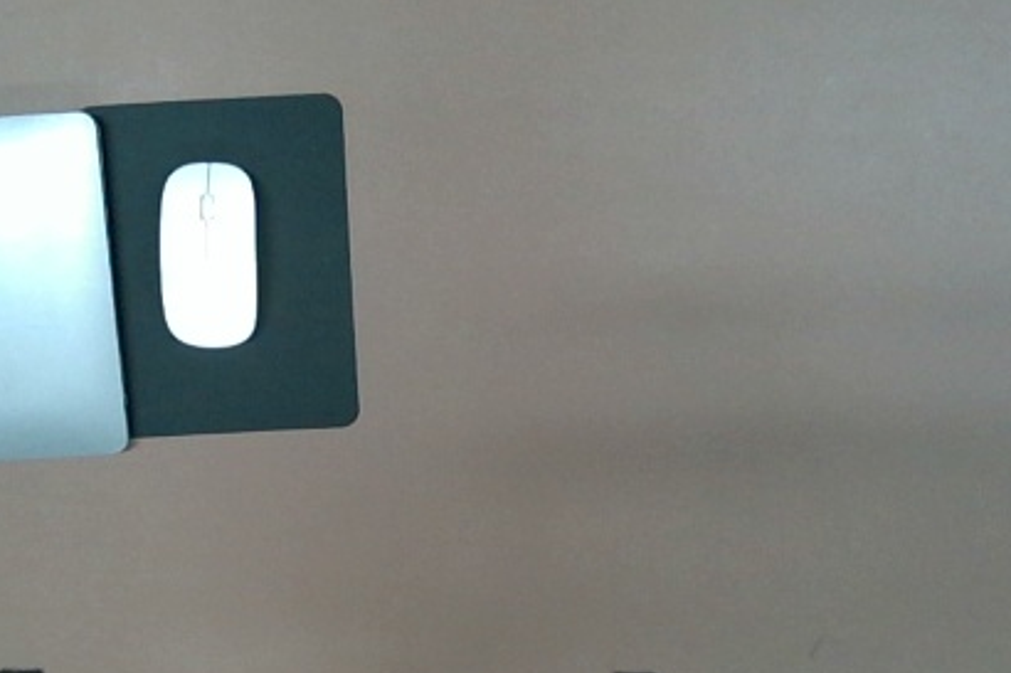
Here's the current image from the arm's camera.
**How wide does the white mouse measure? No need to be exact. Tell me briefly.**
6 cm, roughly.

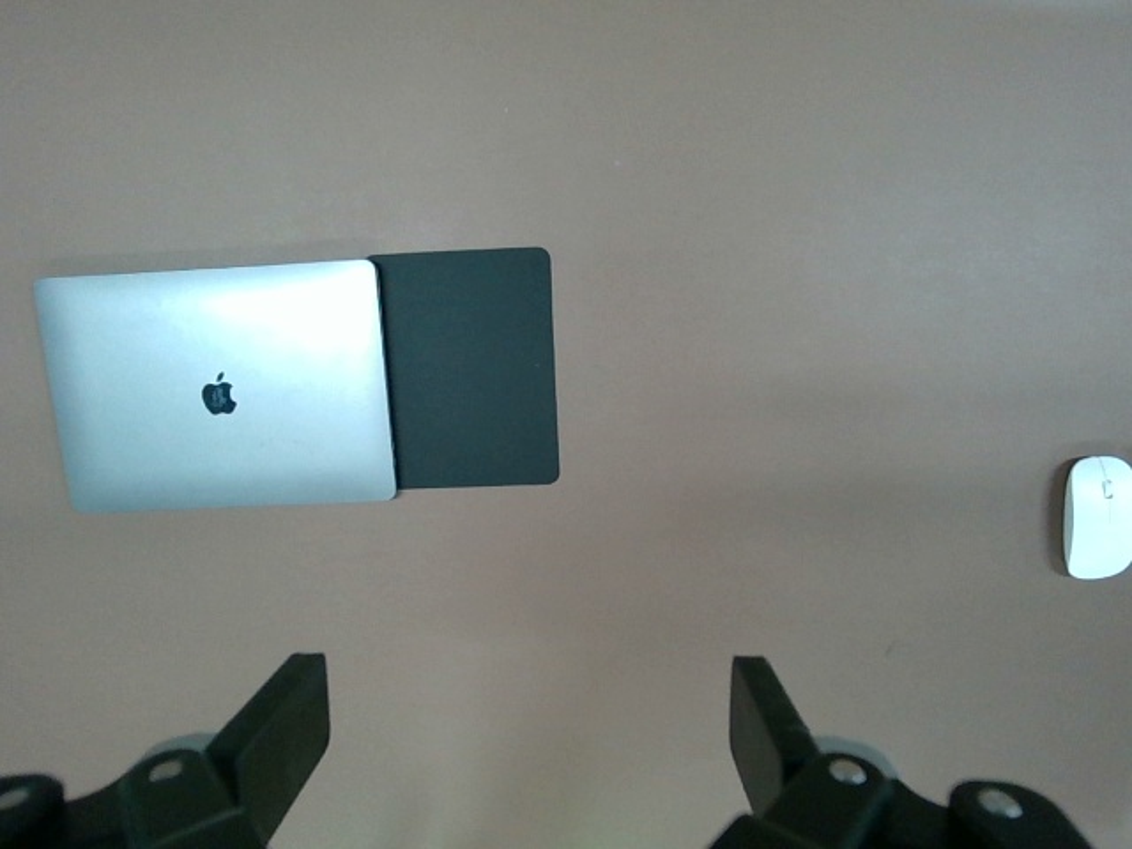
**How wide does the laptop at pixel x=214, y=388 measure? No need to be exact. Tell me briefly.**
21 cm, roughly.

